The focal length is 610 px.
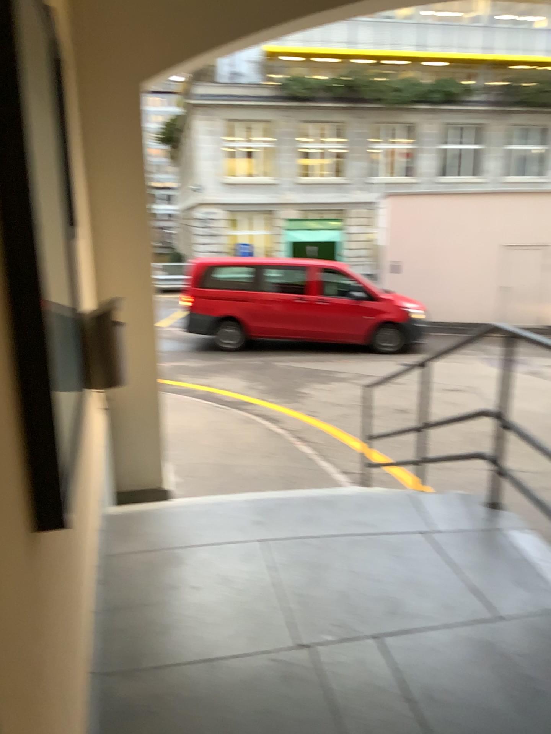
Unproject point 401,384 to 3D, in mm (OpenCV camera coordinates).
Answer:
(955, 189, 4555)

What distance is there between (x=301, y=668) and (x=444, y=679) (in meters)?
0.46

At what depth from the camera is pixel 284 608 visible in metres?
2.31

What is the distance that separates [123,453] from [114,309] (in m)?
1.14

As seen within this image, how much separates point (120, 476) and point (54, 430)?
3.98 metres

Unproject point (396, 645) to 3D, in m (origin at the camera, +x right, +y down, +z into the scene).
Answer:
(0.42, 0.98, 2.09)

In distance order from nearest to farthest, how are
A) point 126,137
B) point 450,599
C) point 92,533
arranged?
1. point 92,533
2. point 450,599
3. point 126,137

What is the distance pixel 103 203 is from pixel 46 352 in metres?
3.64

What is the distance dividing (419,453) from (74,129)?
294cm

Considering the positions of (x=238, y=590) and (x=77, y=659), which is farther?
(x=238, y=590)

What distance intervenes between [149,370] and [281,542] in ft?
8.10

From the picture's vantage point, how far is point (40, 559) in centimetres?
105

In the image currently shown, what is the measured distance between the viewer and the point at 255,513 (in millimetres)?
3070

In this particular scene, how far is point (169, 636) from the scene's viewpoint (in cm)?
215

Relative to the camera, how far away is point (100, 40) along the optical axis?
13.9ft

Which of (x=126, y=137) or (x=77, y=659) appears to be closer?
(x=77, y=659)

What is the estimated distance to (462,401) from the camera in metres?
3.64

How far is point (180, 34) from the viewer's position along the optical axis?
4305mm

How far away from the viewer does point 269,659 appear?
204cm

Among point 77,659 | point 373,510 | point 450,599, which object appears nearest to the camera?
point 77,659

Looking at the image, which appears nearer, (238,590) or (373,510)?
(238,590)

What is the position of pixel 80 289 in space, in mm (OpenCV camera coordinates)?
(-969, -347, 3039)

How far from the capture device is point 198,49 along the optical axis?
4301 mm
